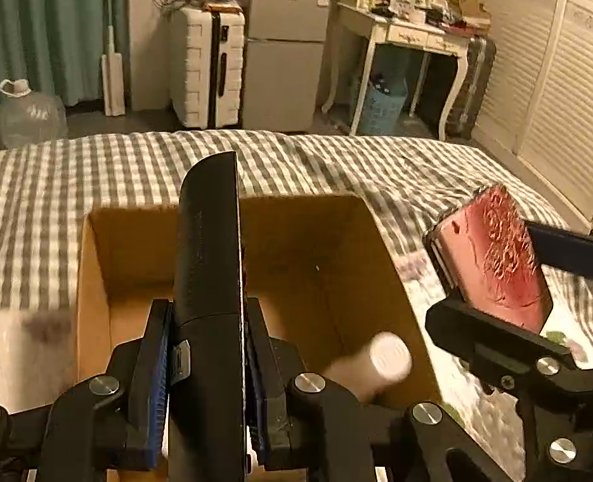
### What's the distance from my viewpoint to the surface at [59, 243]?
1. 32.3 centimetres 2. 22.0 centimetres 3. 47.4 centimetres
1. 32.3 centimetres

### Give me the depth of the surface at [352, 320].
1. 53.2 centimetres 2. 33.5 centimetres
2. 33.5 centimetres

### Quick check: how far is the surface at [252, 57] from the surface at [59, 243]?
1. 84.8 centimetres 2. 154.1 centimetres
2. 154.1 centimetres

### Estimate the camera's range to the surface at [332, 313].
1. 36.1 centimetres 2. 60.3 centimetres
1. 36.1 centimetres

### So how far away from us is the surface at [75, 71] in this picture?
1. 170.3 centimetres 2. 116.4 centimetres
1. 170.3 centimetres

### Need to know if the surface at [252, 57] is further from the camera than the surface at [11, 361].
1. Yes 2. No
1. Yes

